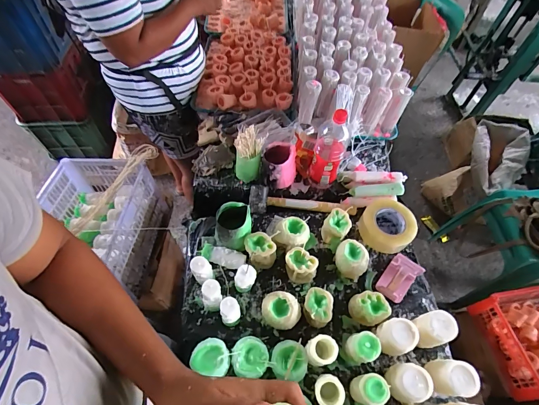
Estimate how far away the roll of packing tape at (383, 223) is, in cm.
81.9
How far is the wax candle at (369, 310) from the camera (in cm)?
69.5
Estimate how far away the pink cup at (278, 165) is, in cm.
86.6
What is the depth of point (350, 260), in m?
0.72
